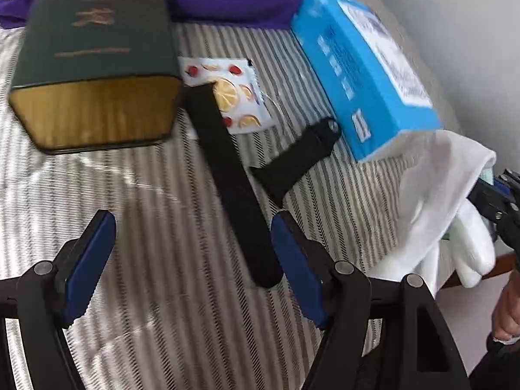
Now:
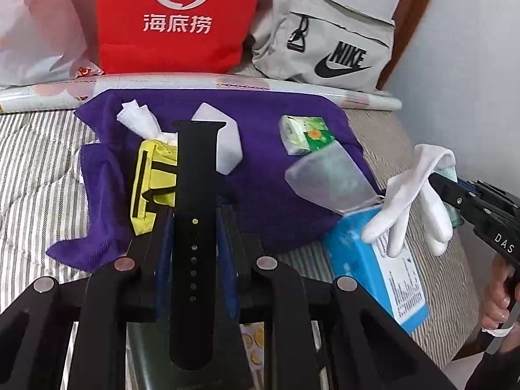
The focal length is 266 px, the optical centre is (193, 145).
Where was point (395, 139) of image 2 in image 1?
[376, 8]
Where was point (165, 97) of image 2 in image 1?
out of view
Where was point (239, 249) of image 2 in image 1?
on the gripper
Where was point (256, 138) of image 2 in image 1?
out of view
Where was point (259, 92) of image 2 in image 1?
out of view
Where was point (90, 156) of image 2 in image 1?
out of view
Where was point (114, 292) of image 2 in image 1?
on the gripper
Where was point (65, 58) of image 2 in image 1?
out of view
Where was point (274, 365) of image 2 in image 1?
on the gripper
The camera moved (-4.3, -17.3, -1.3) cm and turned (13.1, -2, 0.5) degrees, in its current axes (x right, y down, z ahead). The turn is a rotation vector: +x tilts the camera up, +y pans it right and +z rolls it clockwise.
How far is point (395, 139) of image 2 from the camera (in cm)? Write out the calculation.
In image 1: (376, 8)
Lens distortion: too large to triangulate
Depth ≈ 43.6 cm
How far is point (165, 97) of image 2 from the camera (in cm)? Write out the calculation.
In image 1: out of view, so can't triangulate
Depth ≈ 33.4 cm
